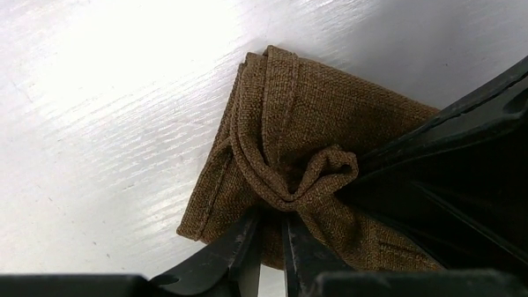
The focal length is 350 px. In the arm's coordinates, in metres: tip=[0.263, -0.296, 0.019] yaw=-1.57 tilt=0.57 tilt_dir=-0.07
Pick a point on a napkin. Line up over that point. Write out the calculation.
Napkin: at (300, 119)
Spot straight below the gripper: (271, 214)
Offset right in the image ≈ 0.011 m
Offset up in the image ≈ 0.042 m
Image right, in the arm's axes = (cos(yaw), sin(yaw)) = (cos(-1.57), sin(-1.57)) = (0.001, -1.000)
Image up, in the arm's axes = (-sin(yaw), cos(yaw)) = (1.000, 0.001)
Move = offset right · image right + offset up · image up = 0.011 · (0.001, -1.000) + 0.042 · (1.000, 0.001) = (0.042, -0.011) m
New position = tip + move = (0.263, -0.296) + (0.042, -0.011) = (0.305, -0.307) m
Length of the move = √(0.042² + (-0.011)²) = 0.043 m
Lined up before the move (within 0.02 m)? 0.043 ≥ 0.02, so no
